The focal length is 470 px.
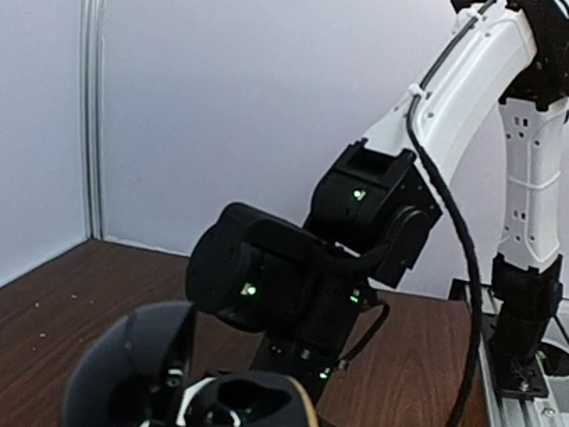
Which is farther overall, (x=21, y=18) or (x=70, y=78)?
(x=70, y=78)

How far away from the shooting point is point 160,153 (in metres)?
0.86

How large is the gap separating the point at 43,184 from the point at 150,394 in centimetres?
79.9

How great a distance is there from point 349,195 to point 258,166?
0.52m

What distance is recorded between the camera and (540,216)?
0.45 metres

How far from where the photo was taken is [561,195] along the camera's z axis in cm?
68.4

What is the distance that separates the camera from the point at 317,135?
0.77 metres

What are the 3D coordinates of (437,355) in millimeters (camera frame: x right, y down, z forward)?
(200, 181, 568)

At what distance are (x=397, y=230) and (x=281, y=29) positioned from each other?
0.56m

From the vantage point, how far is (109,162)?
893mm

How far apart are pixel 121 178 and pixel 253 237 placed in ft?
2.31

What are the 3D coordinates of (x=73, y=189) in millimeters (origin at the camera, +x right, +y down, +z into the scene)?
(-411, -49, 850)

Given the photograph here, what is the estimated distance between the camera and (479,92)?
0.33 m

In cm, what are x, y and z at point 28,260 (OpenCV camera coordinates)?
(-44.8, 8.0, 73.4)

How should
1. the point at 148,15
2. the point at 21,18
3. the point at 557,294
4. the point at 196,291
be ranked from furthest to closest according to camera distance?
the point at 148,15
the point at 21,18
the point at 557,294
the point at 196,291

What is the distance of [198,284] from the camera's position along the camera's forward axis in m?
0.28

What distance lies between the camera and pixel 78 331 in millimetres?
547

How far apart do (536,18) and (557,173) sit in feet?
0.60

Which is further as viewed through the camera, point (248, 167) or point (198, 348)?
point (248, 167)

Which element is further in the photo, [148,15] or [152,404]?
[148,15]

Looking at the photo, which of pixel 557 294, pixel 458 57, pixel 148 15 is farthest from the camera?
pixel 148 15

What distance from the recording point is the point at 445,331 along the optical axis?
627mm

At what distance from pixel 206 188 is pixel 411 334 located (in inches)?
17.61
